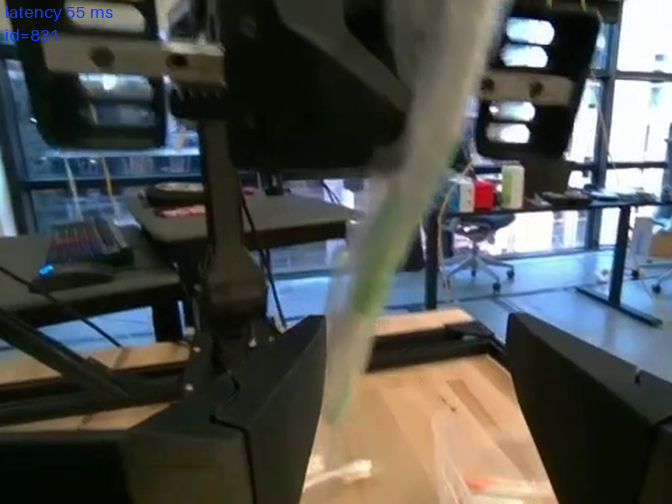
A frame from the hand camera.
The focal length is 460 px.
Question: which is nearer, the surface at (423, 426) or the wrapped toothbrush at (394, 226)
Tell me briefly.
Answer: Pretty sure it's the wrapped toothbrush at (394, 226).

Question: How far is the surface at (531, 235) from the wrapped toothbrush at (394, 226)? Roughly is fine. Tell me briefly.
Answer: 4.3 metres or so.

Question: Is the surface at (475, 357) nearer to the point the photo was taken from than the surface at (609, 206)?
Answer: yep

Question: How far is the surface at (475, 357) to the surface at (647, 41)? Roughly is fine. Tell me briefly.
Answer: approx 4.8 metres

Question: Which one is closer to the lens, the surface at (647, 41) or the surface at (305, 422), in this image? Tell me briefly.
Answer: The surface at (305, 422) is closer.

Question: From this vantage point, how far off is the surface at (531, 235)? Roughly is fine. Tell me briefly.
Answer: 4.0 metres from the camera.

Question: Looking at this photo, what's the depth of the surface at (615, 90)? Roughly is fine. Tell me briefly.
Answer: Maybe 4.0 metres.

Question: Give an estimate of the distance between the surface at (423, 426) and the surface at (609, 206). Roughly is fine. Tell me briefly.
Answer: About 2.6 metres apart.

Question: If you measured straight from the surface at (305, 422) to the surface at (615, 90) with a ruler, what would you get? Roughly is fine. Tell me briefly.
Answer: Best guess: 4.9 metres.

